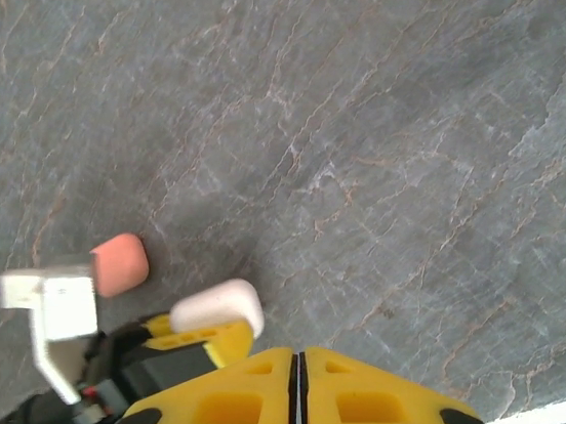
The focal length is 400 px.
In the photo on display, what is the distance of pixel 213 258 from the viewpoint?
0.317m

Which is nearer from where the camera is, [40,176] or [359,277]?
[359,277]

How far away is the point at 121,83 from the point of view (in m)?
0.355

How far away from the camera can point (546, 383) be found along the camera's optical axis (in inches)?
8.73

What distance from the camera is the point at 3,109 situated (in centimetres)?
42.4

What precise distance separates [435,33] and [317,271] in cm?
17.2

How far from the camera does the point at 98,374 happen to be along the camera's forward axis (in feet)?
0.726

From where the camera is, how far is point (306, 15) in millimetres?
281

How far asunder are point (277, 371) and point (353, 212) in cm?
20.1

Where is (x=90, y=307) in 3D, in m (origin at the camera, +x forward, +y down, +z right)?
(0.219, 0.052, -0.104)

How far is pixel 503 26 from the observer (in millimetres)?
229

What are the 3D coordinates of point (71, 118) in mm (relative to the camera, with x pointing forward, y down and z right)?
(383, -88, -199)

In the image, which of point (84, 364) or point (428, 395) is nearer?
point (428, 395)

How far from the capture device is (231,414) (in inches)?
2.83

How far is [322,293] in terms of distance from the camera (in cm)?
27.9

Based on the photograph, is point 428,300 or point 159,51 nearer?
point 428,300

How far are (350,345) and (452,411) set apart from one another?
0.717 ft

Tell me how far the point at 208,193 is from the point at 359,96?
5.35 inches

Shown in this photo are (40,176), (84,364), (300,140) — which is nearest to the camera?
(84,364)

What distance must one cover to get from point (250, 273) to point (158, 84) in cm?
17.6

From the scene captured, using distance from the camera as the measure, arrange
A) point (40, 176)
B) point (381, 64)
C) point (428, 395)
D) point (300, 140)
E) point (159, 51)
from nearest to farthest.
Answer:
point (428, 395)
point (381, 64)
point (300, 140)
point (159, 51)
point (40, 176)

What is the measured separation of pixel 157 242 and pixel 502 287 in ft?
0.855

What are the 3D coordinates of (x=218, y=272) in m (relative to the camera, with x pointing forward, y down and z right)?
(0.315, 0.048, -0.050)
